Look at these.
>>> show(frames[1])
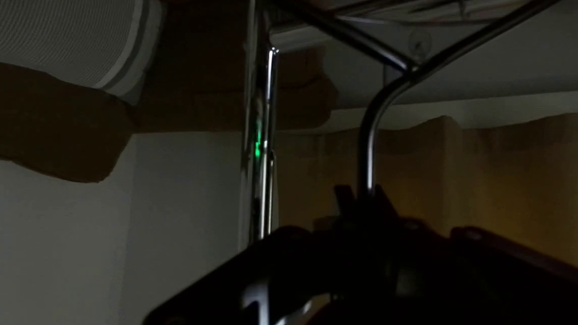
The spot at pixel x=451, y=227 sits 37in from the camera.
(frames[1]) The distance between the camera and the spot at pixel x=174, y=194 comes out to 61in.
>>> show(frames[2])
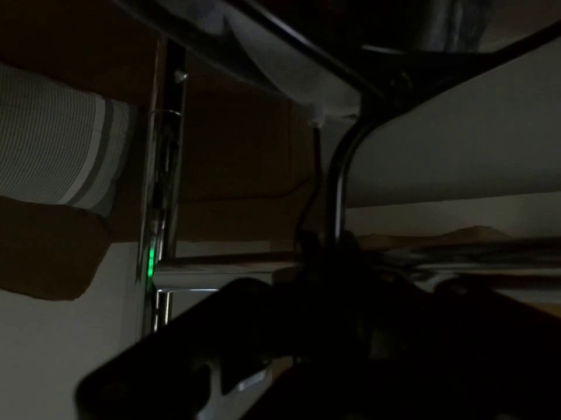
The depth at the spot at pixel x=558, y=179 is 40in.
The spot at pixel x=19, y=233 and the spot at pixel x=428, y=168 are 40in apart.
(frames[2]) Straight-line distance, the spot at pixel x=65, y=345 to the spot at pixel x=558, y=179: 59in.
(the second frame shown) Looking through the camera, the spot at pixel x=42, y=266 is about 42in away.
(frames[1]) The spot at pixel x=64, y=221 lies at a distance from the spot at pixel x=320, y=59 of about 42in.
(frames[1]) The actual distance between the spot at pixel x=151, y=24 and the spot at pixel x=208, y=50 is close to 6in.
